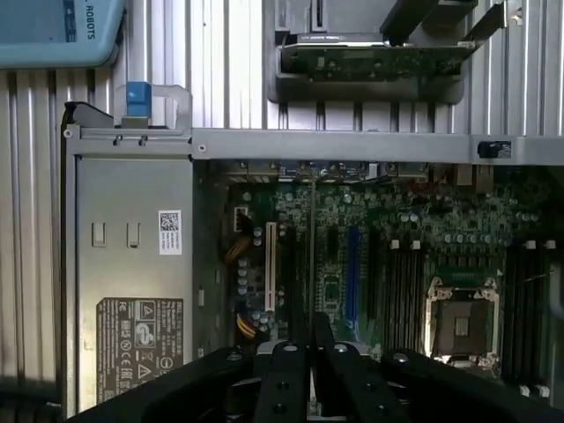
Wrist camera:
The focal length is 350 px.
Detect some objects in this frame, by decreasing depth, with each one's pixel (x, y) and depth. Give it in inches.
- green motherboard: [444, 268]; 13.8 in
- light blue plastic case: [34, 33]; 12.7 in

